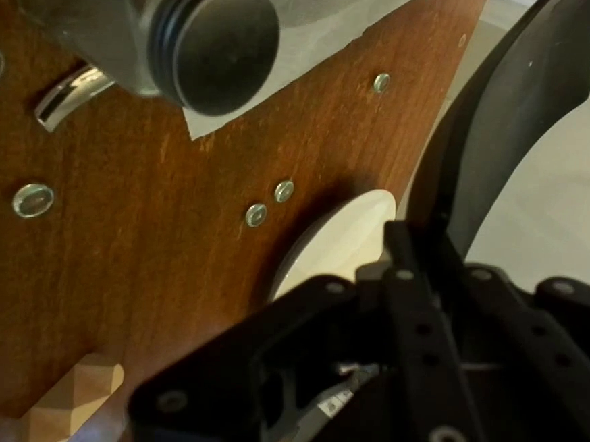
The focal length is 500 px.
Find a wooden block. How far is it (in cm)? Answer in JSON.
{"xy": [75, 395], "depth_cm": 32.3}
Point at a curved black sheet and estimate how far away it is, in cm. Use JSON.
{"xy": [513, 98], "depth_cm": 17.0}
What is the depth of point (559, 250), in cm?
188.5
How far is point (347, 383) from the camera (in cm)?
12.3
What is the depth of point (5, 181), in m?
0.229
